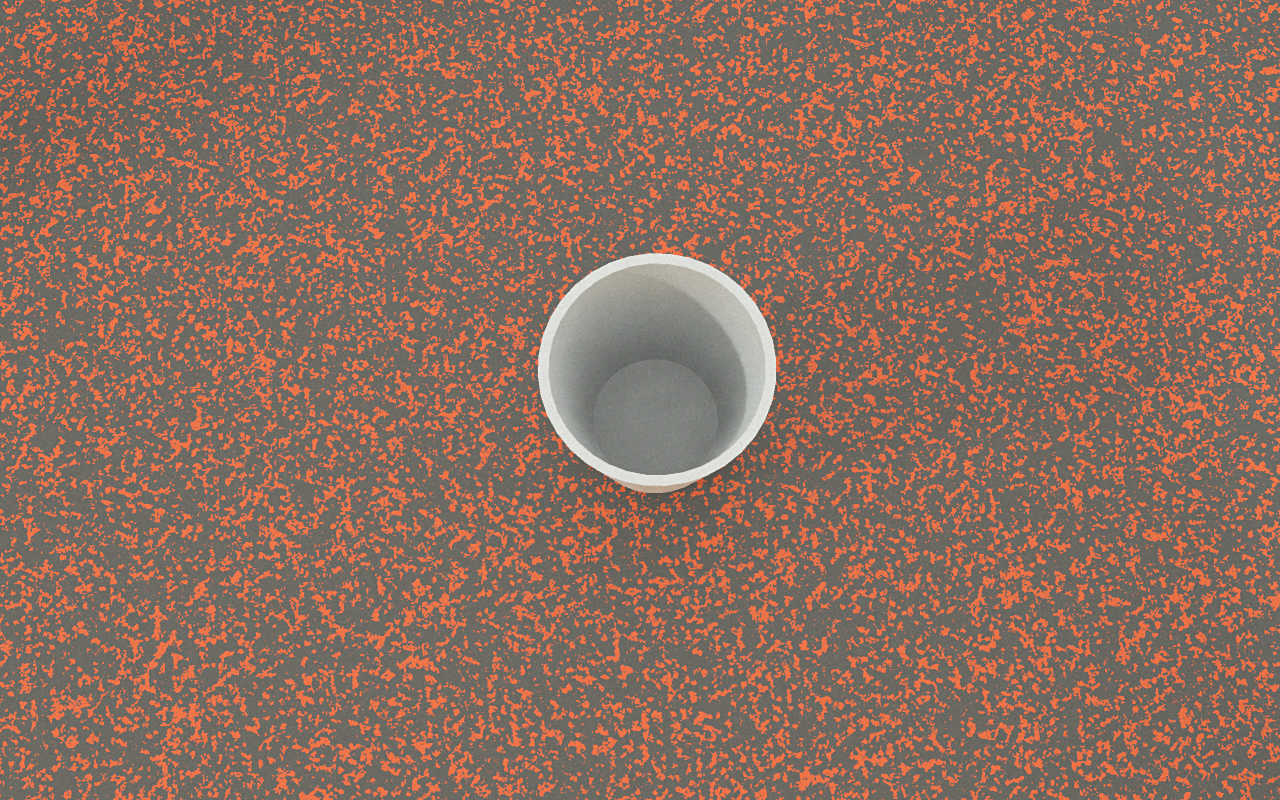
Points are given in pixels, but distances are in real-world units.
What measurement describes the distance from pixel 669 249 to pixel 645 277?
0.08 m

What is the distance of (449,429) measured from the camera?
1.763 ft

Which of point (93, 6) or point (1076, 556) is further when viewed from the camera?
point (93, 6)

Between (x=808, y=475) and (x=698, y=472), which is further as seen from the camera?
(x=808, y=475)

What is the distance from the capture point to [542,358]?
0.46 meters

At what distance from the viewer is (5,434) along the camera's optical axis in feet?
1.76

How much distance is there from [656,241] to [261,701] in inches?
7.81

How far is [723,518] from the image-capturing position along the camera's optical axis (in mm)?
531

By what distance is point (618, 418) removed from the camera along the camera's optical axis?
1.751ft

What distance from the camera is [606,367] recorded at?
0.53 meters

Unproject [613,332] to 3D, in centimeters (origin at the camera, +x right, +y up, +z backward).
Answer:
(-0.8, 2.1, -50.5)

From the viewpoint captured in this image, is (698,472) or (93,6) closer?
(698,472)

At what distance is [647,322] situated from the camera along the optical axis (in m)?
0.51

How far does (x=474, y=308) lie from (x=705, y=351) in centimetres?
8.4

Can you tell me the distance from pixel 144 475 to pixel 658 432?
0.17 meters

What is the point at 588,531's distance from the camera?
530 millimetres

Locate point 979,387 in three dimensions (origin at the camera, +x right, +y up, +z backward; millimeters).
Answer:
(113, 4, -540)

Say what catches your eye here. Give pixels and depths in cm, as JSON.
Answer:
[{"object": "cup", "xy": [657, 370], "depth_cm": 53.7}]
